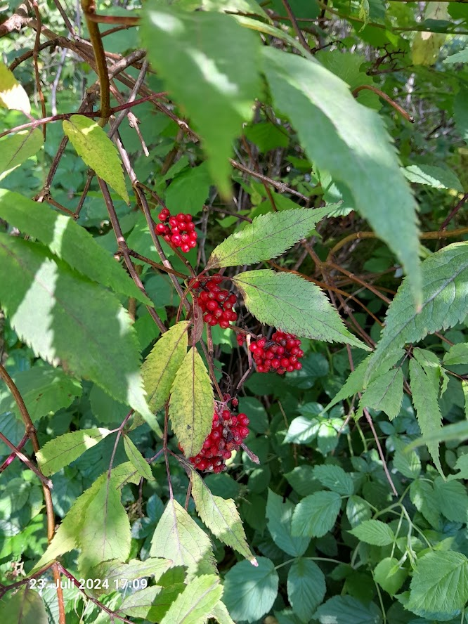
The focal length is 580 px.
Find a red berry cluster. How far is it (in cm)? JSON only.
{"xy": [221, 440], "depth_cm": 34.5}
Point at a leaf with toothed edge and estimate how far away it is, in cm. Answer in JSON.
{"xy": [293, 306], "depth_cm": 29.5}
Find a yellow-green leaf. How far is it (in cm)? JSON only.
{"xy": [96, 151], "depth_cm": 29.3}
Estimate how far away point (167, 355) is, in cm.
31.1
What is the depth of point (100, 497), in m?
0.325
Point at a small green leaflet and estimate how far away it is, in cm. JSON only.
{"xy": [348, 150], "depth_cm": 18.4}
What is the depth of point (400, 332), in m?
0.301
